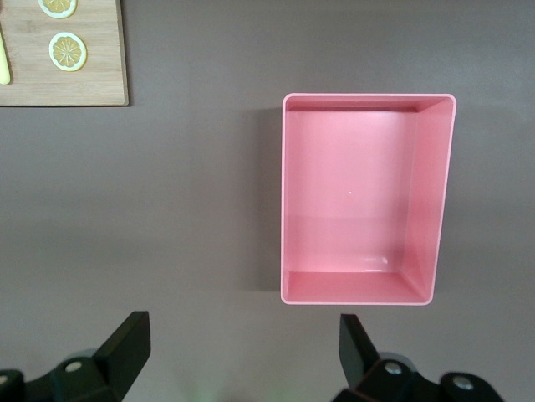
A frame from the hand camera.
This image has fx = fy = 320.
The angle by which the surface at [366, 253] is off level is 0°.
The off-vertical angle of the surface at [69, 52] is 90°.
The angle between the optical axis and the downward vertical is 12°.
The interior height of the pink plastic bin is 98 millimeters.
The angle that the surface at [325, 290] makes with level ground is 89°.
